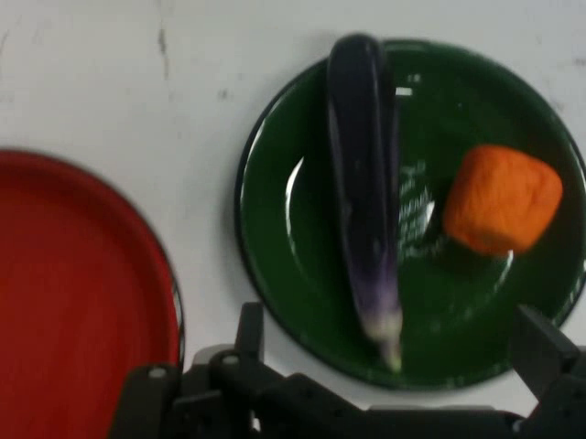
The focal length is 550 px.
- The orange block at (501, 198) is how far from the camera in centimeters?
- ~31.3 centimetres.
- Quick one: depth of the green plate at (275, 229) in centimeters?
- ~35.6 centimetres.
- More than 10 centimetres between the camera and the point at (394, 361)?
- Yes.
- Depth reading at the eggplant at (366, 200) in centimeters?
- ~31.5 centimetres.
